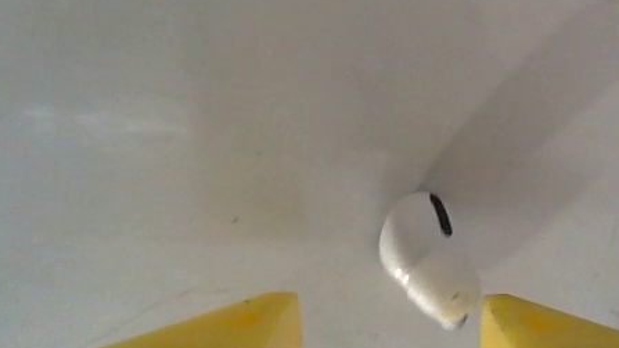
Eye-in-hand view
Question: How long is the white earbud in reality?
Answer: Roughly 0.03 m.

